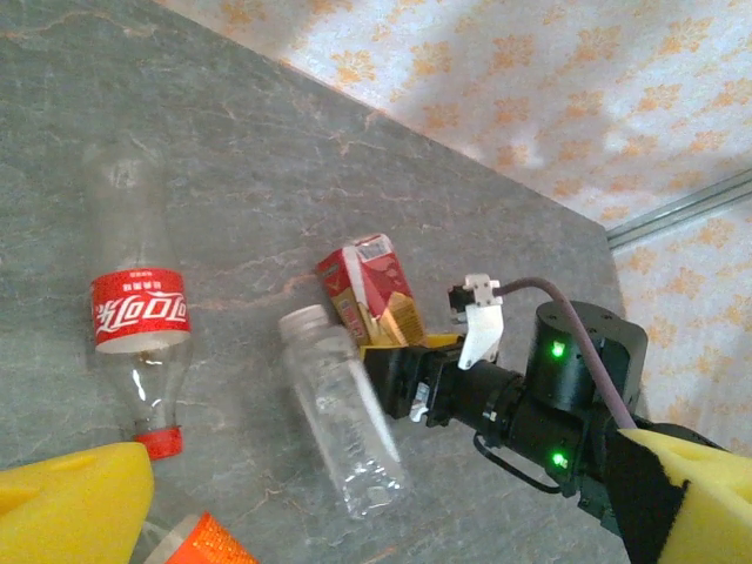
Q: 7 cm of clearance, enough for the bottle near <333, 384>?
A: yep
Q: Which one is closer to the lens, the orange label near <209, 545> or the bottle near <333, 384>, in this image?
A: The orange label is closer.
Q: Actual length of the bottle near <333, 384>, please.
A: About 168 mm.
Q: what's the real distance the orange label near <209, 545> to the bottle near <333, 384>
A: Straight line: 132 mm.
